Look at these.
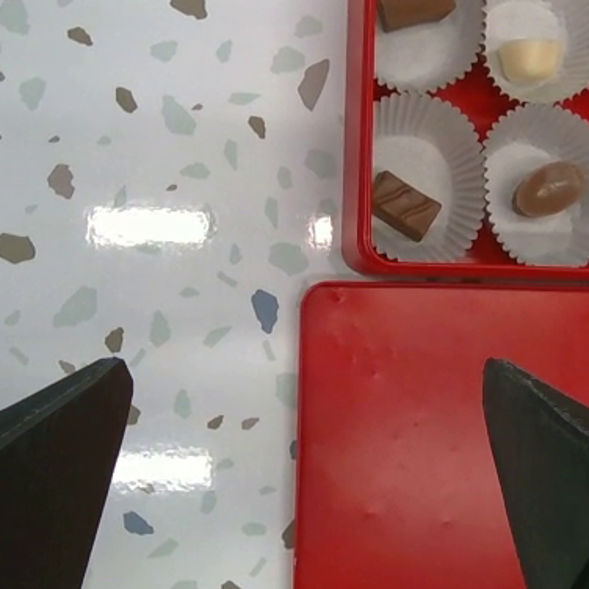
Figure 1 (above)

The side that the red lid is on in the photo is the right.
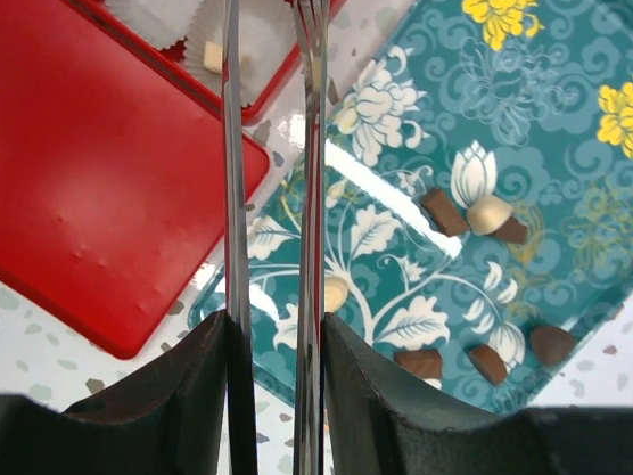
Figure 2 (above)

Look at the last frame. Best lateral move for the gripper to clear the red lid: right.
